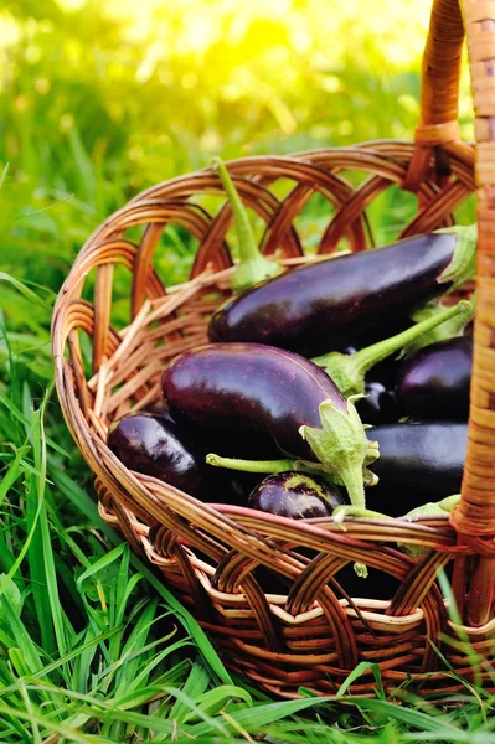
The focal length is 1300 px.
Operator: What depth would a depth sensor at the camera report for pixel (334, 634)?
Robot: I'd estimate 71.1 cm.
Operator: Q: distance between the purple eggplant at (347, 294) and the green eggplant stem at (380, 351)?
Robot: 4.4 cm
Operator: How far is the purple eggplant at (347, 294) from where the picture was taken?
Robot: Looks like 85.0 cm.
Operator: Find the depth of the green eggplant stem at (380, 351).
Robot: About 83.8 cm.
